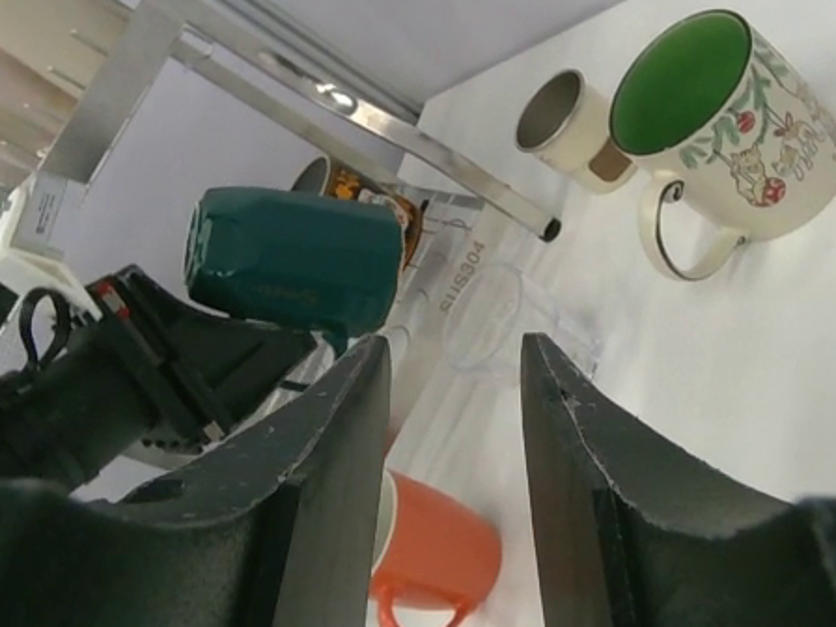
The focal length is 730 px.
Input: If arms enter from the left and right edges of the photo and the nearer arm always does the grasp, should the left arm take the green-inside mug at (x=715, y=114)?
[a] no
[b] yes
Output: [a]
Input: If the green-inside mug at (x=715, y=114) and the dark teal cup at (x=282, y=258) got mixed up and traded places, where would the dark teal cup at (x=282, y=258) sit relative to the green-inside mug at (x=715, y=114) afterward, right or left?
[a] right
[b] left
Output: [a]
Input: If I want a cropped picture showing the dark teal cup at (x=282, y=258) without the orange cup at (x=437, y=557), should I cut from the left or right side?
[a] right
[b] left
Output: [a]
